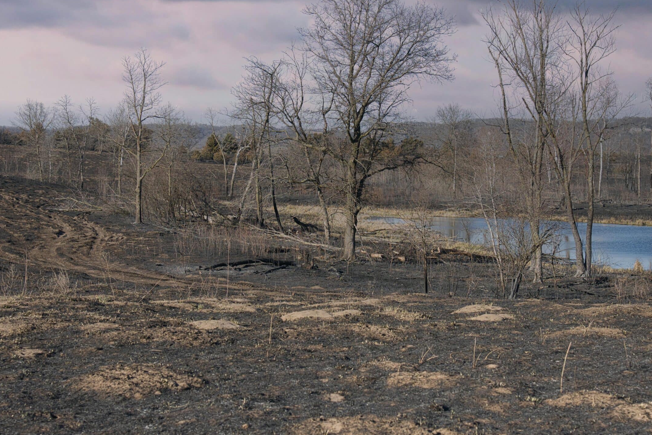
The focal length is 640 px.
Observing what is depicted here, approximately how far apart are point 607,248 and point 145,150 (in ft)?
82.6

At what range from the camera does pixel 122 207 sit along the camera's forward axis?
120ft

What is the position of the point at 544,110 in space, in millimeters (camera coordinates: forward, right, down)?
(19083, 6650, -3259)

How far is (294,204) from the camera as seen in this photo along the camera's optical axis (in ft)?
172

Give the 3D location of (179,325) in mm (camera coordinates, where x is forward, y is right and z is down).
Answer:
(10699, -2419, 1766)

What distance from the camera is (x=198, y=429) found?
5.89 metres

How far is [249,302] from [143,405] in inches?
284

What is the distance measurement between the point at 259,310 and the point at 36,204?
29.2 meters

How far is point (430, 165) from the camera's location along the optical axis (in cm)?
2880

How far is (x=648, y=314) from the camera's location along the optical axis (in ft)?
38.9

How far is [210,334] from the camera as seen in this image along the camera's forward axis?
33.0 feet

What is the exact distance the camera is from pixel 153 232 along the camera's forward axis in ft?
100

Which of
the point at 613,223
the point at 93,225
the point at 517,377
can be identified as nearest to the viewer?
the point at 517,377

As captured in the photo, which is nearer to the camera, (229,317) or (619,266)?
(229,317)

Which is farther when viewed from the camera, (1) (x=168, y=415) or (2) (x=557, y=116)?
(2) (x=557, y=116)

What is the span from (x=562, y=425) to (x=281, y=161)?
2489 cm

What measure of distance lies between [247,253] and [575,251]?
48.1 ft

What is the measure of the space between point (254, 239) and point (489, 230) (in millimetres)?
12490

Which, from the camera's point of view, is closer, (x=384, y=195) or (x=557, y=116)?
(x=557, y=116)

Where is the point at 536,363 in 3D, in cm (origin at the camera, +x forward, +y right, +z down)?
(830, 273, 189)

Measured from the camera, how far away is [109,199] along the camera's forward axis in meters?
39.0

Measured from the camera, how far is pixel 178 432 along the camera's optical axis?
5.81 m

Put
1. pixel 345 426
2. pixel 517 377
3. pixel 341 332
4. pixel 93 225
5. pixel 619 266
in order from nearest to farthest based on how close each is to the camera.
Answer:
pixel 345 426 → pixel 517 377 → pixel 341 332 → pixel 619 266 → pixel 93 225
